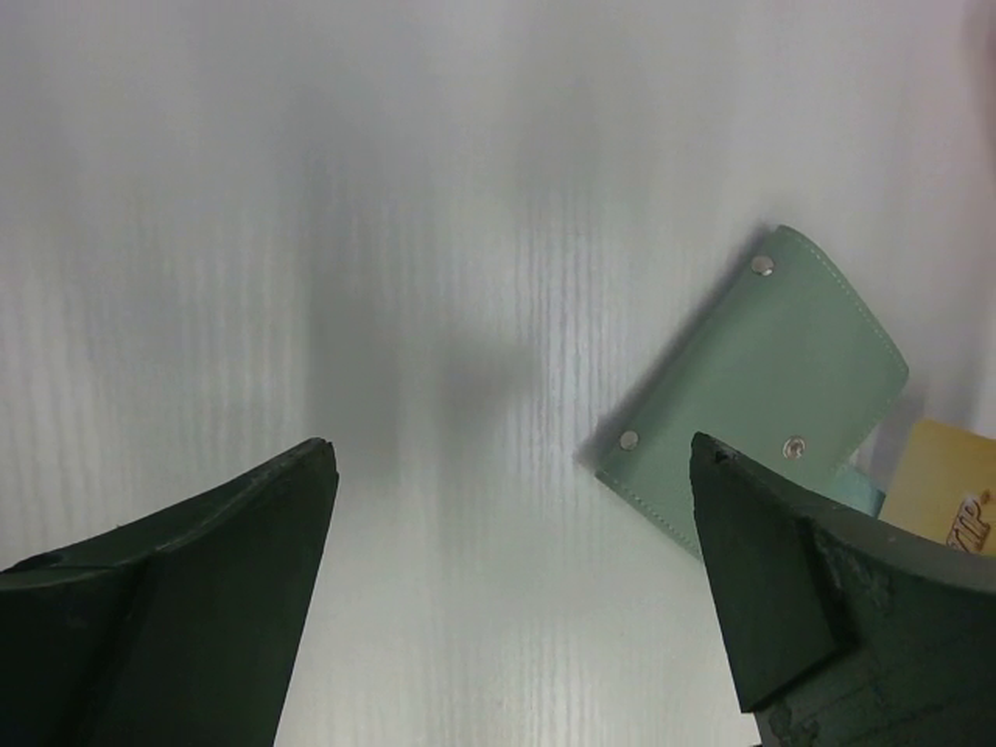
- To move the gold card at (942, 494) farther from the middle of the picture, which way would it have to go, right or left?
- Right.
- If I pad the canvas so the card holder at (789, 372) ends up centred, which side needs no padding, left or right?
- Left.
- When the gold card at (942, 494) is dragged toward the photo's centre, which side of it trails, left or right?
- Right.
